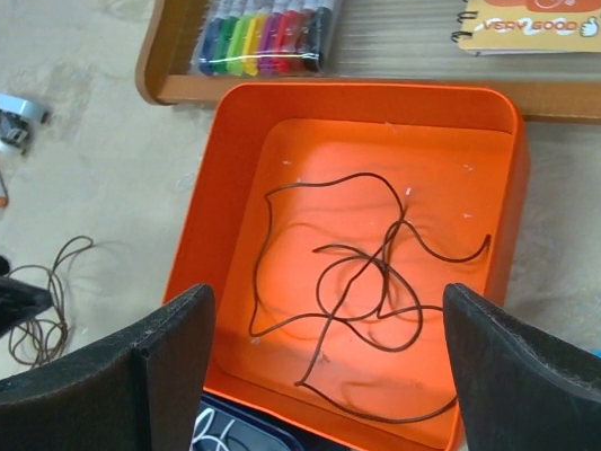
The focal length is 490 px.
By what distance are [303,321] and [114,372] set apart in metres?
0.237

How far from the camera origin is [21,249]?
47.5cm

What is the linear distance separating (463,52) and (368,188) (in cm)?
10.2

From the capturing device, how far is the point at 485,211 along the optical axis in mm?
275

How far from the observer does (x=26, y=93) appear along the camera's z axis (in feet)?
1.741

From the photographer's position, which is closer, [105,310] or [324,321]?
[324,321]

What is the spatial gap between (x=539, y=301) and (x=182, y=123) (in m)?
0.301

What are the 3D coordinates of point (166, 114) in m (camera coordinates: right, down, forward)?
(-0.112, -0.093, 0.422)

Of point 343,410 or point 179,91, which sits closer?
point 343,410

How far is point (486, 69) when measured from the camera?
28.6 centimetres

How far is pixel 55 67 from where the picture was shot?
51.6 cm

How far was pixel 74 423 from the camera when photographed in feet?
0.232

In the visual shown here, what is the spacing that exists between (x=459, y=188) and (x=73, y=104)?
38.2 centimetres

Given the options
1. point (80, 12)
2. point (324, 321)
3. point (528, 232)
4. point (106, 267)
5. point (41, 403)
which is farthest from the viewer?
point (80, 12)

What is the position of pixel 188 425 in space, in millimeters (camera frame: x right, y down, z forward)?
(-28, 50, 122)

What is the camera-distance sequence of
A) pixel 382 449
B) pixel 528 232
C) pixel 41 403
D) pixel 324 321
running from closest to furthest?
pixel 41 403 → pixel 382 449 → pixel 528 232 → pixel 324 321

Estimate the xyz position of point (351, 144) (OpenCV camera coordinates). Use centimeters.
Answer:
(3.4, -5.3, 32.7)

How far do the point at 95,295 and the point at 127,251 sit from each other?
4.8 centimetres

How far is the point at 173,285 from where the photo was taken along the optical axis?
30.5cm

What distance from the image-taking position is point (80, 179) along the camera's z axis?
1.499ft

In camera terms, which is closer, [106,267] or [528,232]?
[528,232]

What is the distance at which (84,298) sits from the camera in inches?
16.57

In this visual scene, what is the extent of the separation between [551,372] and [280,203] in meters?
0.275
